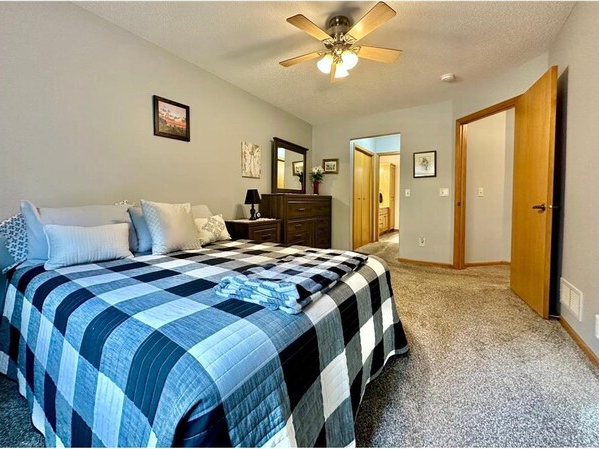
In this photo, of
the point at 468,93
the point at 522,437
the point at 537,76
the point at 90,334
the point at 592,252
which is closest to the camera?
the point at 90,334

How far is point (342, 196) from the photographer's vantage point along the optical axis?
5.00 m

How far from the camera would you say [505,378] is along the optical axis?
1.51 m

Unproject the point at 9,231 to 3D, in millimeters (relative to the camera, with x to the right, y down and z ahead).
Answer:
(-1701, 41, 1621)

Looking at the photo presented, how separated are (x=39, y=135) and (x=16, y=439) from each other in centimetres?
173

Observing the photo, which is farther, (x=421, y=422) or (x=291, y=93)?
(x=291, y=93)

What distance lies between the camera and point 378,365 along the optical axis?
1.50m

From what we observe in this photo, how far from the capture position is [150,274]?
1409 millimetres

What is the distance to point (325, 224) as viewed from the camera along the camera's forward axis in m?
4.76

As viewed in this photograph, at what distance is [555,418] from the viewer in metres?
1.23

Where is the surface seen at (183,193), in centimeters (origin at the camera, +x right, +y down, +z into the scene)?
(-119, -32, 283)

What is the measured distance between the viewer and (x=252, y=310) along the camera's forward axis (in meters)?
0.95

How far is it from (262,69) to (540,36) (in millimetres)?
2531

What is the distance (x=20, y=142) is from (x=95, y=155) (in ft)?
1.39

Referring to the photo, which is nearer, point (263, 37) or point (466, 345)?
point (466, 345)

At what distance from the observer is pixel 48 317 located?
1134 millimetres

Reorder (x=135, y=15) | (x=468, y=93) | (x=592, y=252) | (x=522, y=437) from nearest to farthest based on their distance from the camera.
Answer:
(x=522, y=437) < (x=592, y=252) < (x=135, y=15) < (x=468, y=93)

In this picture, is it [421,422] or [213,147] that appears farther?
[213,147]

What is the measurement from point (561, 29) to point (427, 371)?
2.88 metres

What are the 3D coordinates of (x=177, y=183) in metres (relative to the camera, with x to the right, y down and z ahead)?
(-1.22, -0.41, 2.77)

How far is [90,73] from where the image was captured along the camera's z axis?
2.09 metres

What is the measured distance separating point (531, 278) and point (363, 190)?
3.45 metres

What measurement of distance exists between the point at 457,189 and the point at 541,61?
1.58 m
